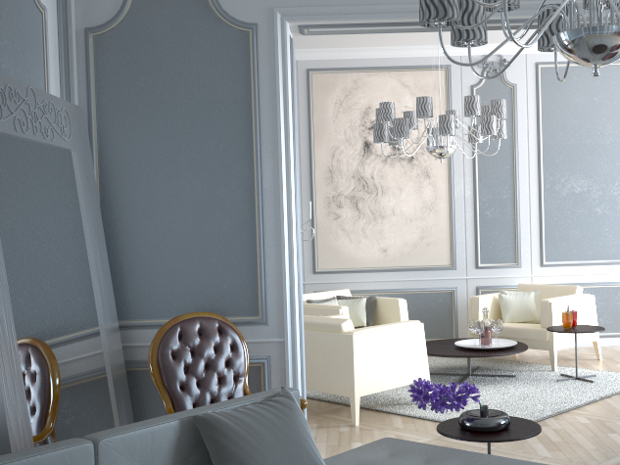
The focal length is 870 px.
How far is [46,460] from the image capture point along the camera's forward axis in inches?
87.7

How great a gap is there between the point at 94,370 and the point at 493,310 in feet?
14.0

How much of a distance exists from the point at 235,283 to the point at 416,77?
4.13 meters

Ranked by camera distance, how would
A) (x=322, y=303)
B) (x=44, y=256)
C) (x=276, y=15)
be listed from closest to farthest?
1. (x=44, y=256)
2. (x=276, y=15)
3. (x=322, y=303)

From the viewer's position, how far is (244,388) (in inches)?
160

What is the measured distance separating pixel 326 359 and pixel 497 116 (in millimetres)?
2207

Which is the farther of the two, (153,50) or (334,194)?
(334,194)

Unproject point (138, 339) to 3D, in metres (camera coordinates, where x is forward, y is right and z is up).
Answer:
(4.23, -0.82, -0.51)

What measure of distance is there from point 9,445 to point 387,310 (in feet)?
15.6

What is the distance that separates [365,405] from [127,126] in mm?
2504

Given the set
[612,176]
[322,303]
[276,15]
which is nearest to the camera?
[276,15]

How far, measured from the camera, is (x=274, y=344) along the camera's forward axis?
13.8ft

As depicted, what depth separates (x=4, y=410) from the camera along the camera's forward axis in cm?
273

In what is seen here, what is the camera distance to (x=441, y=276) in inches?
307

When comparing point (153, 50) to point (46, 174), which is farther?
point (153, 50)

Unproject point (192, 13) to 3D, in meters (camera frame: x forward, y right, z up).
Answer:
(4.19, -0.56, 1.05)

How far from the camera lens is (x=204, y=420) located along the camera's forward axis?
254cm

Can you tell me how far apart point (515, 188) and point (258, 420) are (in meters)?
5.59

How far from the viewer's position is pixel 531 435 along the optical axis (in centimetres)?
326

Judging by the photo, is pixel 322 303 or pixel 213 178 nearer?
pixel 213 178

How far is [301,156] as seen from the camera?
25.7ft

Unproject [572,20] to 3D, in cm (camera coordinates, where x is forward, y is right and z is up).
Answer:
(242, 74, 60)

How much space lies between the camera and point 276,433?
8.62 feet
